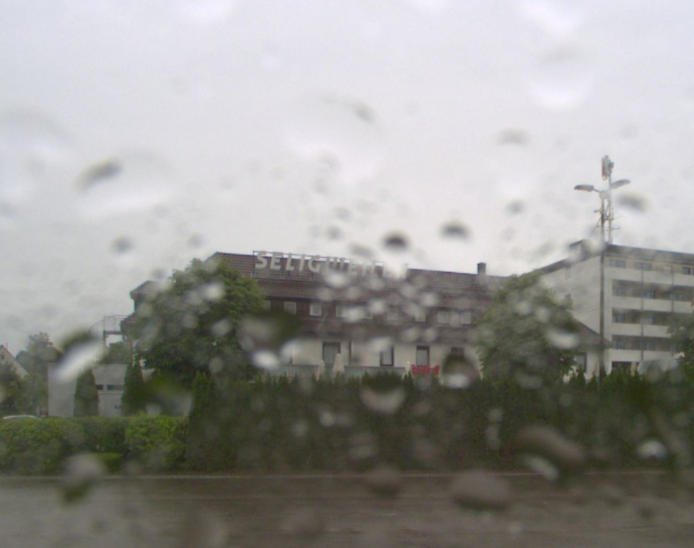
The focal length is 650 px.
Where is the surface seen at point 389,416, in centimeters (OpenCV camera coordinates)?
(127, 425, 1927)

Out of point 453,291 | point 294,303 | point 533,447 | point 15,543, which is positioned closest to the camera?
point 15,543

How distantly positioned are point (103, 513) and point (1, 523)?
1.50 metres

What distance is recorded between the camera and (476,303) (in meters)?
47.6

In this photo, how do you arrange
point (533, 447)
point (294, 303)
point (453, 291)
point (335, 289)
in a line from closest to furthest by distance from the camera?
1. point (533, 447)
2. point (294, 303)
3. point (335, 289)
4. point (453, 291)

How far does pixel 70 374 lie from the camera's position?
3346cm

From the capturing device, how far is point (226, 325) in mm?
24005

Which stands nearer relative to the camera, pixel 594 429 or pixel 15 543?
pixel 15 543

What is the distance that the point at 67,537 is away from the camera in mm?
8617

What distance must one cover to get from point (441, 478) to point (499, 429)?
2324 millimetres

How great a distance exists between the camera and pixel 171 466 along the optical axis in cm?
1977

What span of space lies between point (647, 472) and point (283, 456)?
10.8m

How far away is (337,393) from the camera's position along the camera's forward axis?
19.5 meters

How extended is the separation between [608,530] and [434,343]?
3617cm

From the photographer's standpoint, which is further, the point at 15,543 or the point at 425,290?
the point at 425,290

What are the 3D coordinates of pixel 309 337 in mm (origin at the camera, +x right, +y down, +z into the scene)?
(-2399, 4066, 42116)

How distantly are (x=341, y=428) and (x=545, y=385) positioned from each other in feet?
20.9

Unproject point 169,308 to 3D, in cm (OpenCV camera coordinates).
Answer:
(-645, 137, 2469)

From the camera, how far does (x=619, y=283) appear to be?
68665 millimetres

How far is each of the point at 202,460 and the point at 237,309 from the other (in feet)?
21.6

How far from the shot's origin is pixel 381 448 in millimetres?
19087

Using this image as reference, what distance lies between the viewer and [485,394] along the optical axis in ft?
63.1

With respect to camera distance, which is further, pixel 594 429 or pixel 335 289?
pixel 335 289
